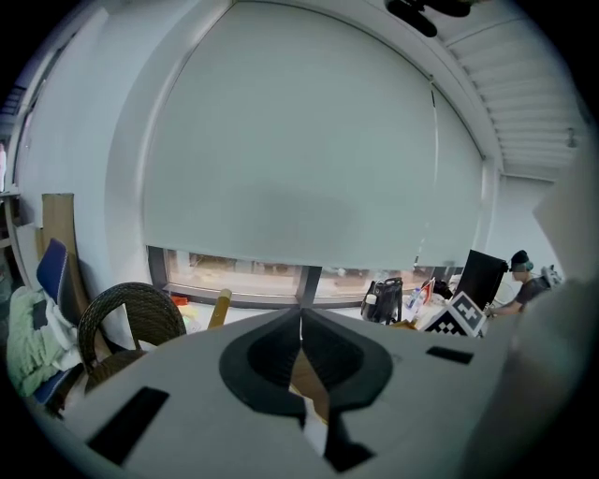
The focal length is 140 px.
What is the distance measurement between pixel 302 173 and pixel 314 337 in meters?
0.61

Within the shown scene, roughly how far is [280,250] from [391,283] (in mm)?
759

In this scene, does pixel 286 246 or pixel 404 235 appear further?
pixel 404 235

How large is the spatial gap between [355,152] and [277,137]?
37.7 cm

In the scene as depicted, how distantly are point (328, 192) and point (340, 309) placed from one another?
80.3 centimetres

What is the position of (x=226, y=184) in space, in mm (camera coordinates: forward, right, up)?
(523, -299, 225)

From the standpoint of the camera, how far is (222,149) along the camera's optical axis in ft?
1.58

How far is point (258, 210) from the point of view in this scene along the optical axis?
0.58m

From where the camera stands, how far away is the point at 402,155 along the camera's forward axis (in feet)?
2.19

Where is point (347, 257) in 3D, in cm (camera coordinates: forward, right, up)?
(73.7, 26.5, -9.9)

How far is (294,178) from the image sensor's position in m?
0.58

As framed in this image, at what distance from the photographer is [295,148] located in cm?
54.5

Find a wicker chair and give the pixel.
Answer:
(157, 315)

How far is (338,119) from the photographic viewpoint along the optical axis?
0.54 metres

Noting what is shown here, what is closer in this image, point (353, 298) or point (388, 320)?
point (388, 320)

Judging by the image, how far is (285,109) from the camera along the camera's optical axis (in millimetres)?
489

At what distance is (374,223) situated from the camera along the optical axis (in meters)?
0.72
